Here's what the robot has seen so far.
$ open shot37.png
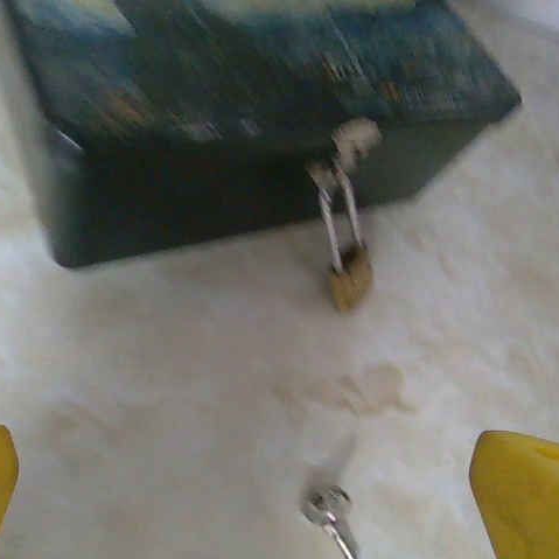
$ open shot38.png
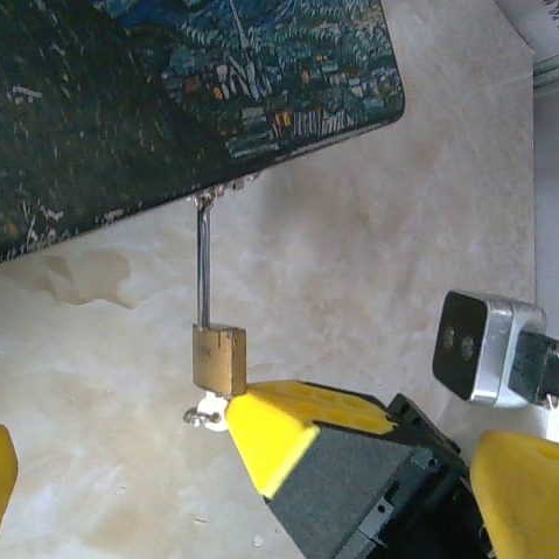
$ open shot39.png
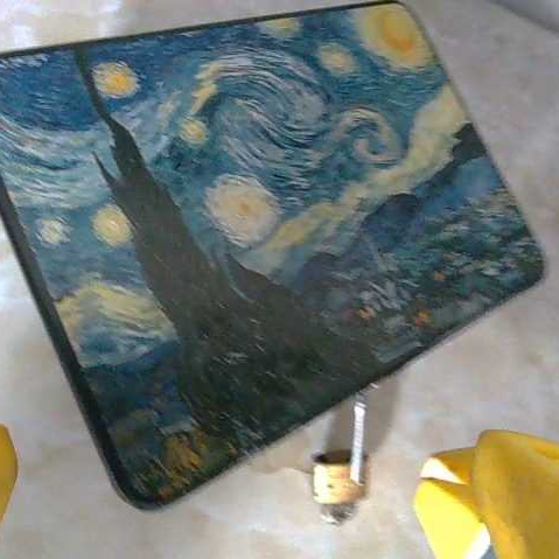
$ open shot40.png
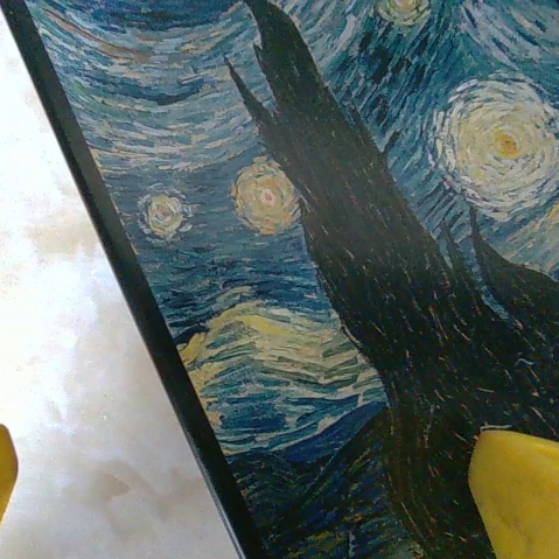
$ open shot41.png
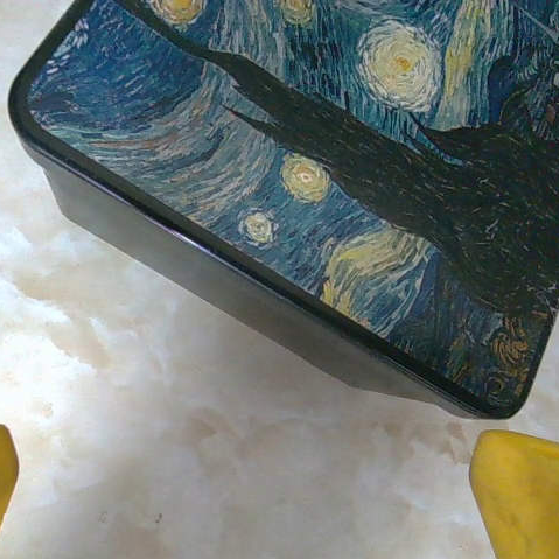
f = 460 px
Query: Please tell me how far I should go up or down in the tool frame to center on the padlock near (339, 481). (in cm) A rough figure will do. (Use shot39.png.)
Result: down by 14
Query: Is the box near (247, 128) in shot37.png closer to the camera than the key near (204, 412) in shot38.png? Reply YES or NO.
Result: YES
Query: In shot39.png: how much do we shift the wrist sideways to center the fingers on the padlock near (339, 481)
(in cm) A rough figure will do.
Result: right by 5
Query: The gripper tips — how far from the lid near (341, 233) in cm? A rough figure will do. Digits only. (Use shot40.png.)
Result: 5
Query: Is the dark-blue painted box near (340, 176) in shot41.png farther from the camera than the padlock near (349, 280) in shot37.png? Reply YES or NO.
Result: NO
